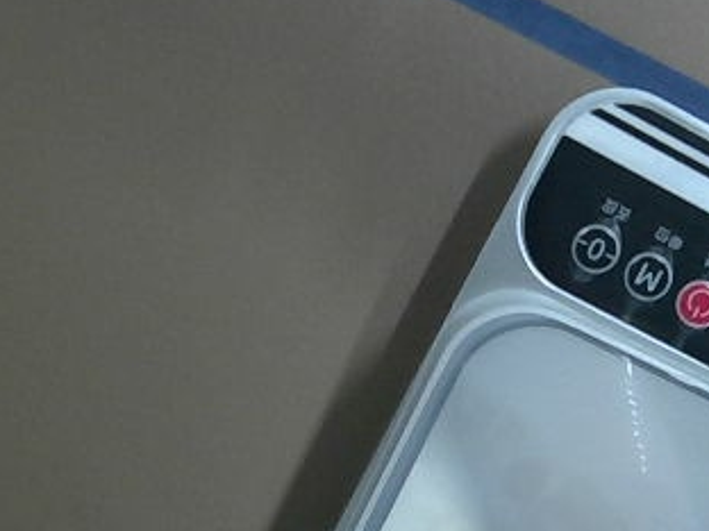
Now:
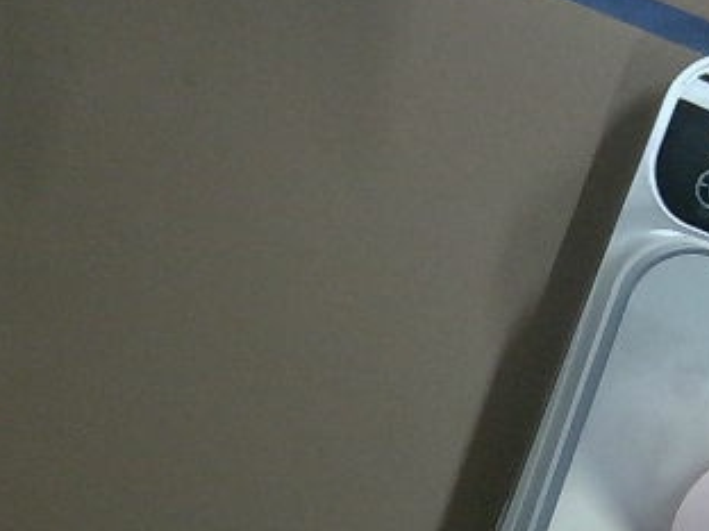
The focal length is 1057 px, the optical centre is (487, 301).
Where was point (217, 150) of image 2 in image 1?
[15, 133]
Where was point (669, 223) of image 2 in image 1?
[533, 283]
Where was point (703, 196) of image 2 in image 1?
[580, 256]
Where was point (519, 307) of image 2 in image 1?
[355, 358]
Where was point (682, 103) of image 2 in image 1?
[566, 141]
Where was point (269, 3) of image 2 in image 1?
out of view
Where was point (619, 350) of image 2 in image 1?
[445, 430]
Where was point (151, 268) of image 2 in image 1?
out of view
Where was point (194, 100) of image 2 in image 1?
out of view
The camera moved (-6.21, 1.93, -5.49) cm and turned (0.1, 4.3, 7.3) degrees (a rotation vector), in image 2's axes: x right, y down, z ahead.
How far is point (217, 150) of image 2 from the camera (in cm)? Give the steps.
Match in image 1: (15, 133)
Lens distortion: small
Without the rotation = (15, 133) rotated by (-0.1, -4.3, -7.3) degrees = (-102, 197)
Shift in x = -102 - 217 = -319 px
Pixels from centre = -102 - 487 = -589 px
Depth = (focal length × move right - pixels from centre × move ahead) / shift = (1057 × (-6.21) - (-589) × (-5.49)) / (-319) = (-6563.97 - 3233.61) / (-319) = -9797.58 / (-319) = 30.7 cm
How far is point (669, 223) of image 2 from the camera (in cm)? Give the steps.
Match in image 1: (533, 283)
Lens distortion: small
Without the rotation = (533, 283) rotated by (-0.1, -4.3, -7.3) degrees = (451, 284)
Shift in x = 451 - 669 = -218 px
Pixels from centre = 451 - 487 = -36 px
Depth = (focal length × move right - pixels from centre × move ahead) / shift = (1057 × (-6.21) - (-36) × (-5.49)) / (-218) = (-6563.97 - 197.64) / (-218) = -6761.61 / (-218) = 31.0 cm
